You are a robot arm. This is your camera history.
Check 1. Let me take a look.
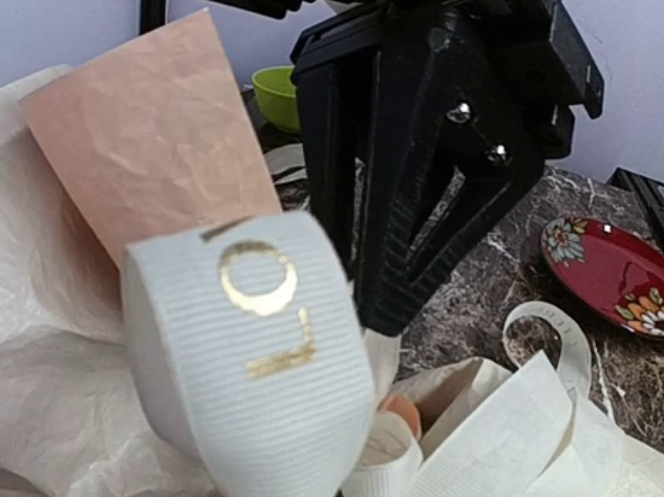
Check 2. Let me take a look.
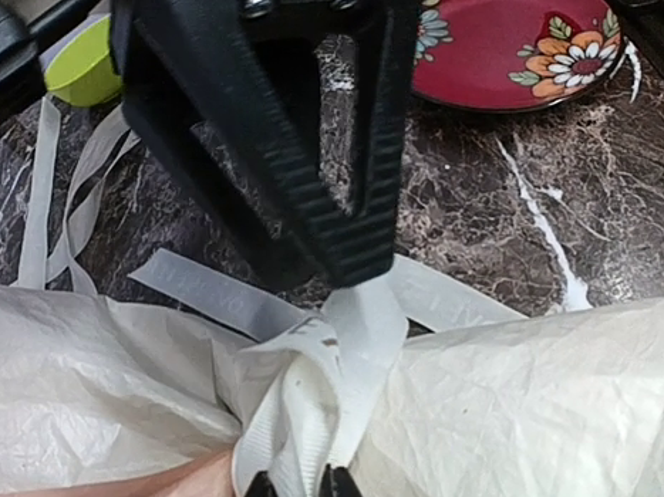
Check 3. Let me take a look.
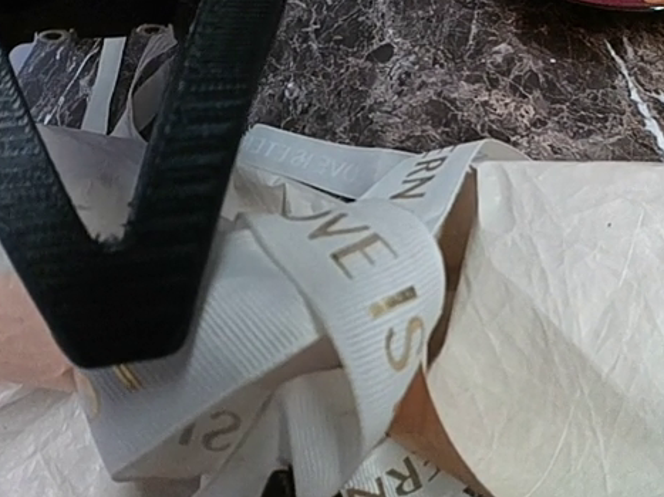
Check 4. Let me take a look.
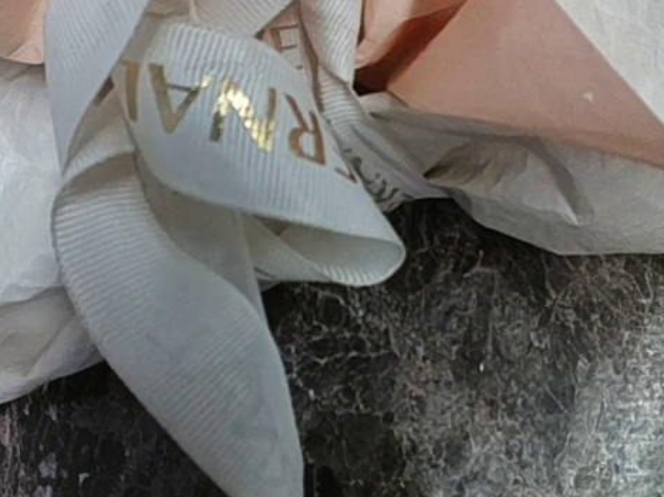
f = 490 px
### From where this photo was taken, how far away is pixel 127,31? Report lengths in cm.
5.7 cm.

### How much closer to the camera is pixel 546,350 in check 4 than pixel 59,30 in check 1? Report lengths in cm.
38.6 cm.

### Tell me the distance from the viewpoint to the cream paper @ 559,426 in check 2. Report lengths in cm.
10.1 cm.

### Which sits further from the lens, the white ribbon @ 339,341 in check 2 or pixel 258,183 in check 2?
The white ribbon @ 339,341 in check 2.

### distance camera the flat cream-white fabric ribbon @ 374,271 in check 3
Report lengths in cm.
7.8 cm.

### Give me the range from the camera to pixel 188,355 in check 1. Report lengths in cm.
5.1 cm.

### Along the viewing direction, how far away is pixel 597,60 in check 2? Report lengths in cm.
24.6 cm.

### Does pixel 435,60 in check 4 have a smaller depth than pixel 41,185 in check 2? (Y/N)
Y.

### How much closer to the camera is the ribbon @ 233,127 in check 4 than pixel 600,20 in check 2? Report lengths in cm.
19.2 cm.

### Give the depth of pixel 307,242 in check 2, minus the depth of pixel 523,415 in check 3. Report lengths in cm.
2.1 cm.

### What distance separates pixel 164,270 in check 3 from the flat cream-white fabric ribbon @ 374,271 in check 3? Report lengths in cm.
3.4 cm.

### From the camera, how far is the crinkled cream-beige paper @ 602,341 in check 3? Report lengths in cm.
7.6 cm.

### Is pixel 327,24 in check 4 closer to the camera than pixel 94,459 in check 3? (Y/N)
Y.

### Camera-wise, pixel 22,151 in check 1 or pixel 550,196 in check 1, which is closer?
Pixel 22,151 in check 1.

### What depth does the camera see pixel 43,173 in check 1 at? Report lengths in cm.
14.1 cm.

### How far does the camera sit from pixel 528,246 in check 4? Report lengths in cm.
12.9 cm.

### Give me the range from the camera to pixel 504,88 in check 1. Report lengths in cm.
13.2 cm.

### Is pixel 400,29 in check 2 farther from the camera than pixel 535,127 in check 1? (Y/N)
N.

